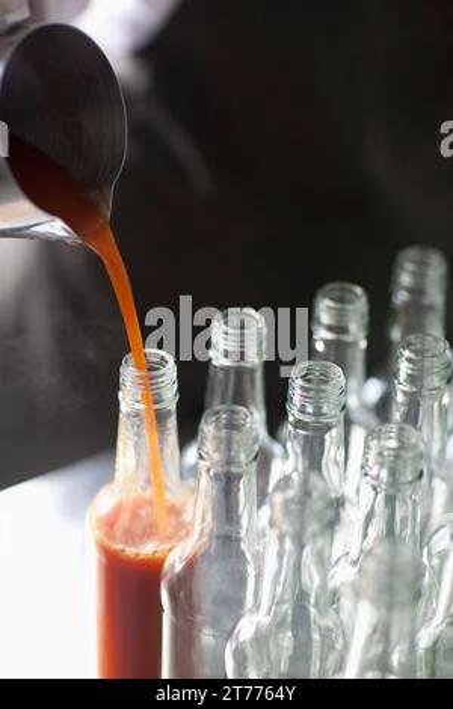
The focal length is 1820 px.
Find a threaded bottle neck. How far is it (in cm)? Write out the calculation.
Pixel: (393, 457)
Edge pixels: (387, 492), (397, 424)
Apparent size = sqrt((397 - 387)^2 + (492 - 424)^2) = 69 px
True size ≈ 3.0 cm
Distance = focal length * true size / apparent size = 1820 * 3.0 / 69 = 79.1 cm
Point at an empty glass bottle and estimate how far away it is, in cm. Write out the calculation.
Pixel: (301, 540)
Edge pixels: (280, 676), (325, 362)
Apparent size = sqrt((325 - 280)^2 + (676 - 362)^2) = 317 px
True size ≈ 14.5 cm
Distance = focal length * true size / apparent size = 1820 * 14.5 / 317 = 83.2 cm
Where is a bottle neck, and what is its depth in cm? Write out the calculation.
Pixel: (141, 423)
Edge pixels: (144, 489), (151, 350)
Apparent size = sqrt((151 - 144)^2 + (489 - 350)^2) = 139 px
True size ≈ 6.9 cm
Distance = focal length * true size / apparent size = 1820 * 6.9 / 139 = 90.3 cm
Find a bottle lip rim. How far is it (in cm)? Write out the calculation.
Pixel: (150, 379)
Edge pixels: (120, 380), (177, 377)
Apparent size = sqrt((177 - 120)^2 + (380 - 377)^2) = 57 px
True size ≈ 2.8 cm
Distance = focal length * true size / apparent size = 1820 * 2.8 / 57 = 89.4 cm
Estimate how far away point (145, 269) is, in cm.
120.9
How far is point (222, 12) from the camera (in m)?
1.182
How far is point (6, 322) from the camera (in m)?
1.096
